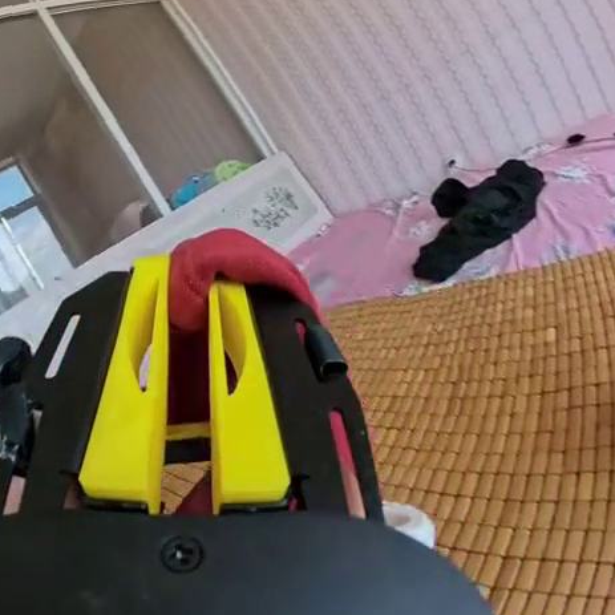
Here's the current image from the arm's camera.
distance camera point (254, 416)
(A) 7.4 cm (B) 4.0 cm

(A) 7.4 cm

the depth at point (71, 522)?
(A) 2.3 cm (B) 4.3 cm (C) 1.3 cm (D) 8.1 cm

(B) 4.3 cm

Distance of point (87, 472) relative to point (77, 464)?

0.2 cm

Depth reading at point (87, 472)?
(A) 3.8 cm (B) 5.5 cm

(B) 5.5 cm

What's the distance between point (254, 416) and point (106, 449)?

2.9 cm

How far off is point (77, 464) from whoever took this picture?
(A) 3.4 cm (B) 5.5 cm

(B) 5.5 cm

